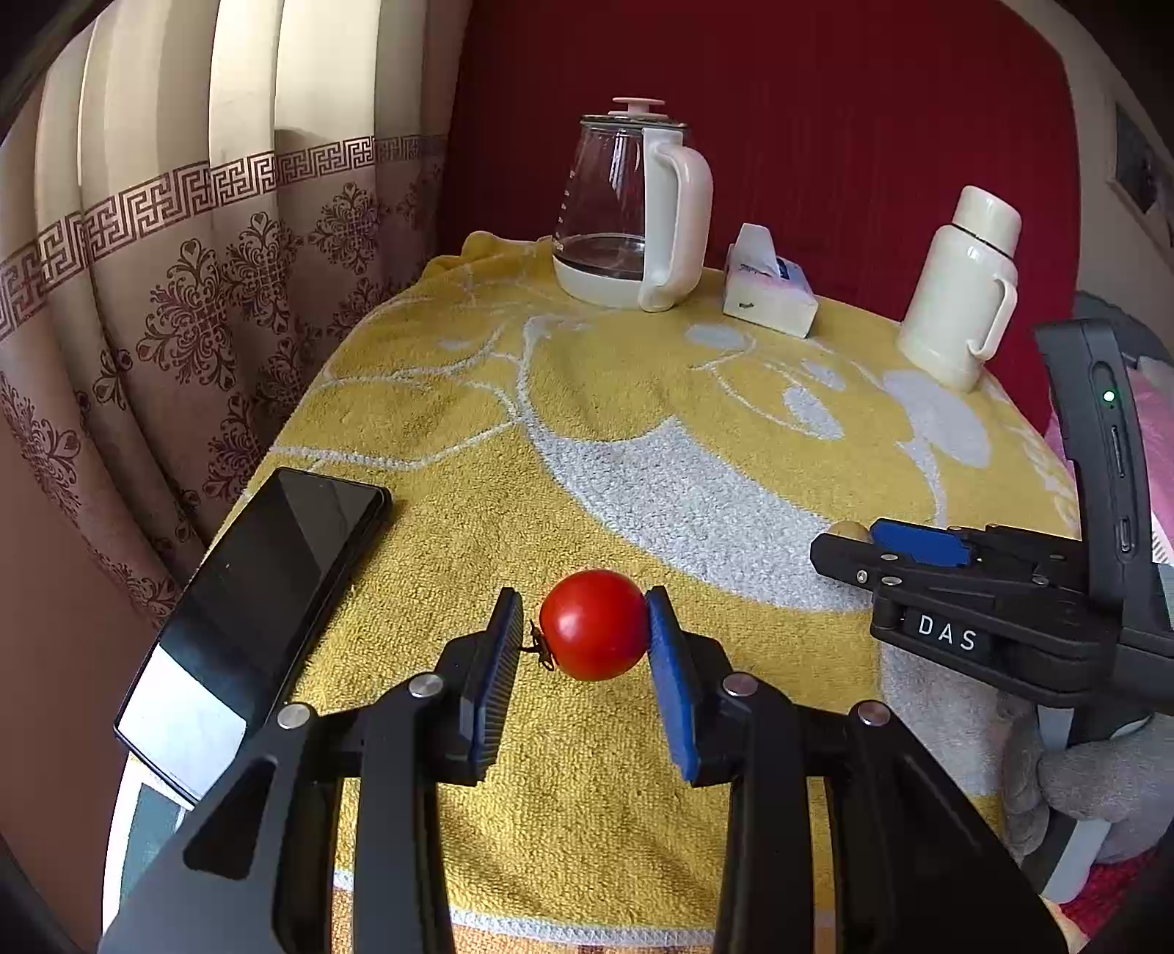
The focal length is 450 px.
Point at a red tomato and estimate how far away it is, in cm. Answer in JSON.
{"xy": [593, 617], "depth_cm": 10.4}
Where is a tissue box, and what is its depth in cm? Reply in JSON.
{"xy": [768, 289], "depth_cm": 38.1}
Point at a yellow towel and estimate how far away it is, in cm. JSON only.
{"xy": [540, 435], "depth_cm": 24.7}
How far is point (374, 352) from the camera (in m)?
0.29
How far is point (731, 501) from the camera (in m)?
0.23
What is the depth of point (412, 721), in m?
0.07
